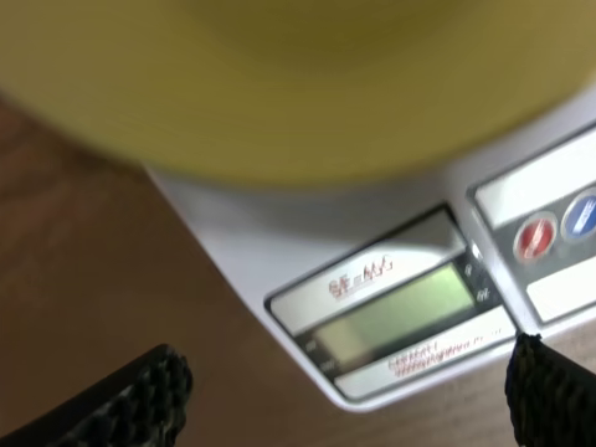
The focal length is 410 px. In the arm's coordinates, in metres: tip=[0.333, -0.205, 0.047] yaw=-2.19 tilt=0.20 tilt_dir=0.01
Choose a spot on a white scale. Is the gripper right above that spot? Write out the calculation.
White scale: at (392, 275)
Where the gripper would land: (359, 298)
Gap right in the picture ≈ 0.010 m
Gap up in the picture ≈ 0.010 m
Picture right, in the arm's axes = (cos(yaw), sin(yaw)) = (cos(-2.19), sin(-2.19)) = (-0.580, -0.814)
Picture up, in the arm's axes = (-sin(yaw), cos(yaw)) = (0.814, -0.580)
Move = gap right × picture right + gap up × picture up = 0.010 × (-0.580, -0.814) + 0.010 × (0.814, -0.580) = (0.002, -0.014) m
Goal = tip + move = (0.333, -0.205) + (0.002, -0.014) = (0.335, -0.219) m
Length of the move = √(0.002² + (-0.014)²) = 0.014 m
Lined up (within 0.02 m)? 0.014 < 0.02, so yes
